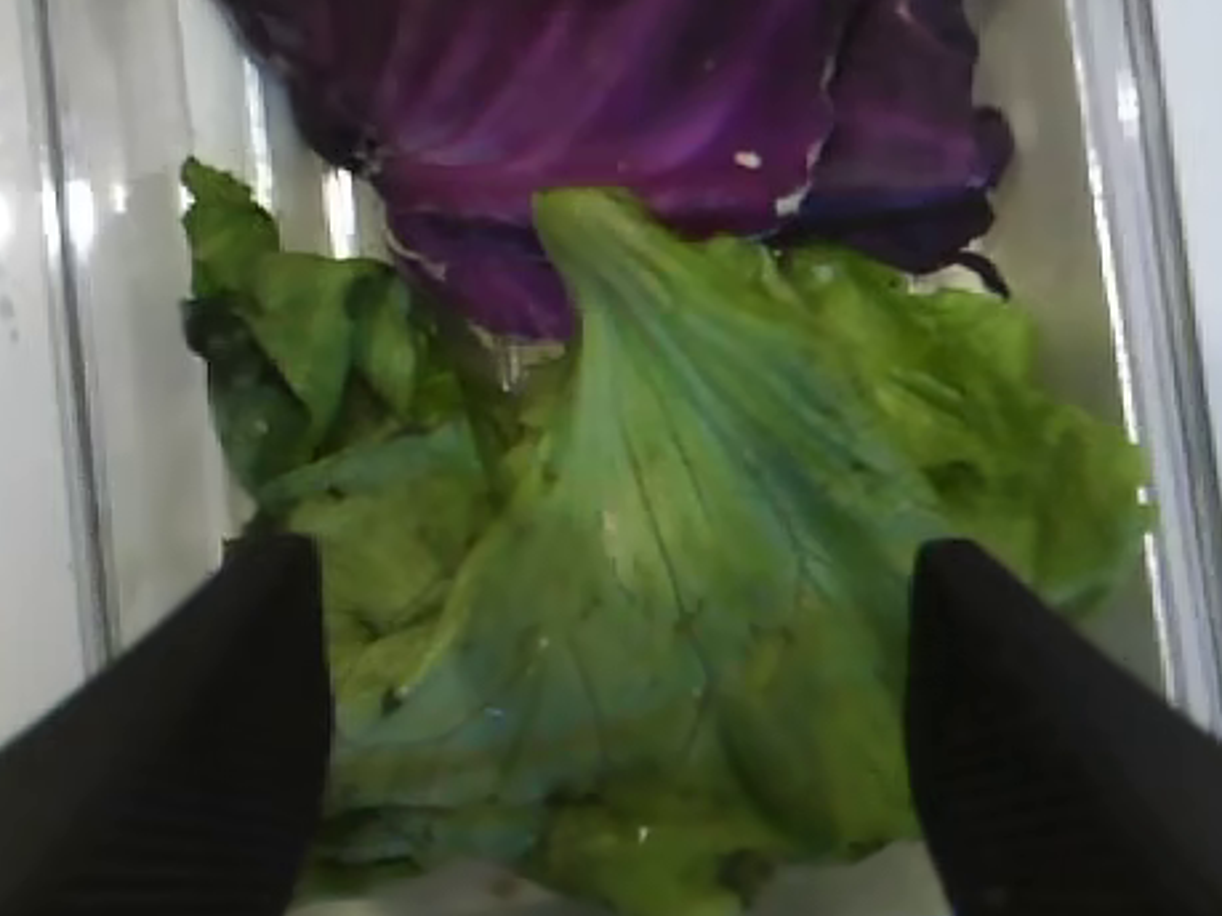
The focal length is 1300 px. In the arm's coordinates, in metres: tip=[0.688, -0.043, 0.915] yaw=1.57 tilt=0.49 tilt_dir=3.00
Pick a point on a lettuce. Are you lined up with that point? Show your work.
Lettuce: pixel (690, 560)
Going straight down, the gripper lands at: (583, 570)
Offset right in the picture ≈ 0.015 m
Offset up in the picture ≈ 0.001 m
Picture right, in the arm's axes = (cos(yaw), sin(yaw)) = (cos(1.57), sin(1.57)) = (0.001, 1.000)
Picture up, in the arm's axes = (-sin(yaw), cos(yaw)) = (-1.000, 0.001)
Move = offset right * picture right + offset up * picture up = 0.015 * (0.001, 1.000) + 0.001 * (-1.000, 0.001) = (-0.001, 0.015) m
Goal = tip + move = (0.688, -0.043) + (-0.001, 0.015) = (0.687, -0.028) m
Length of the move = sqrt((-0.001)^2 + 0.015^2) = 0.015 m
Lined up (within 0.02 m)? 0.015 < 0.02, so yes
